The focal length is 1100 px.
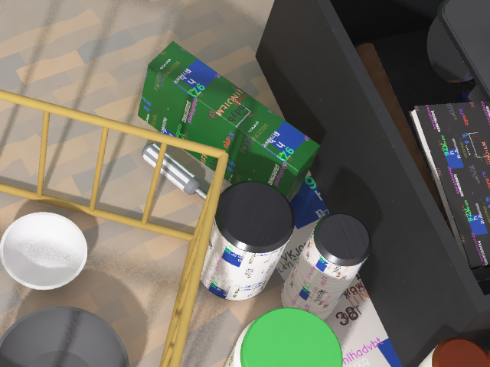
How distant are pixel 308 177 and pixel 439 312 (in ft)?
0.79

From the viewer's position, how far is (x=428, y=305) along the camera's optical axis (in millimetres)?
985

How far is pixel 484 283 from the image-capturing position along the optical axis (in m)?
1.12

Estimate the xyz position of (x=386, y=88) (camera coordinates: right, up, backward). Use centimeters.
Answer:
(15.3, 10.3, -119.5)

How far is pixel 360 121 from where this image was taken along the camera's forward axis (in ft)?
3.36

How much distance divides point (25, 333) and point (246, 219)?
8.68 inches

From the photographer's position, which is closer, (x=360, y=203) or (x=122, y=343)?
(x=122, y=343)

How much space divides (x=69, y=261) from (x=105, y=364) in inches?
4.37

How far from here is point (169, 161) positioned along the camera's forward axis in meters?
1.10

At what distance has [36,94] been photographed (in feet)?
3.72

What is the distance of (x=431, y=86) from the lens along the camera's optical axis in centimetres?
124.3

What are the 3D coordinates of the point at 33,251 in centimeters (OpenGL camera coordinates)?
(-20.0, -6.4, -104.0)

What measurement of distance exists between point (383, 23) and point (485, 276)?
0.31m

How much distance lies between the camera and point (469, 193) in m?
1.00

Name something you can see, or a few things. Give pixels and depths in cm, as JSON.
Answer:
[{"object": "can", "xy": [327, 264], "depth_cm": 95.8}]

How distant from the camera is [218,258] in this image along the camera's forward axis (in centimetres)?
100.3

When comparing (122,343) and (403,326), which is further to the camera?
(403,326)

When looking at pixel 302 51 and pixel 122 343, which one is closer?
pixel 122 343
